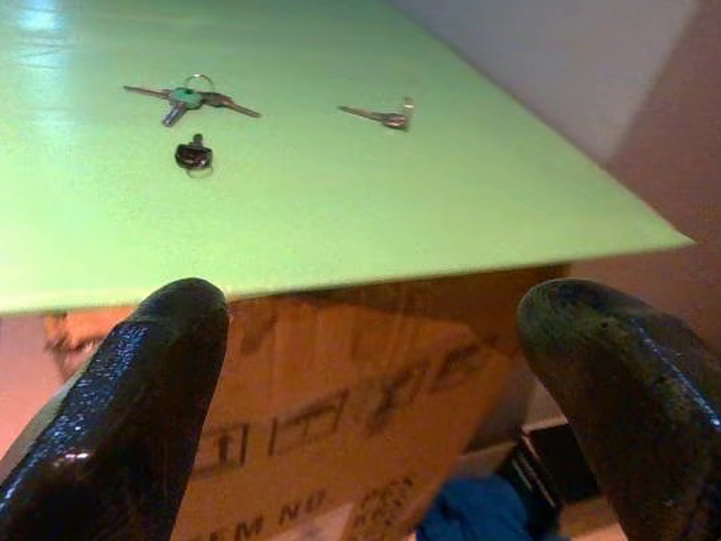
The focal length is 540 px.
Which one is less deep in the scene, the cardboard box at (x=316, y=411) or the single key at (x=393, y=120)?
cardboard box

The cardboard box at (x=316, y=411) is how far from the single key at (x=393, y=120)? (in cm) Leave out the unit.
21

which is nearer, point (x=445, y=220) or point (x=575, y=353)
point (x=575, y=353)

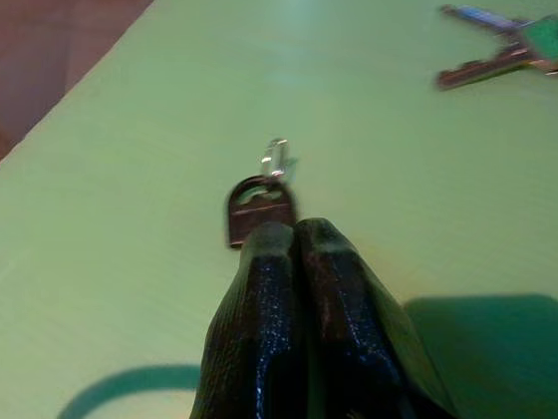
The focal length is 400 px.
The dark-headed key at (x=259, y=209) is how far from point (x=455, y=214)? (in cm) Leave out the unit.
6

which is nearer, the dark-headed key at (x=259, y=209) or point (x=149, y=104)
dark-headed key at (x=259, y=209)

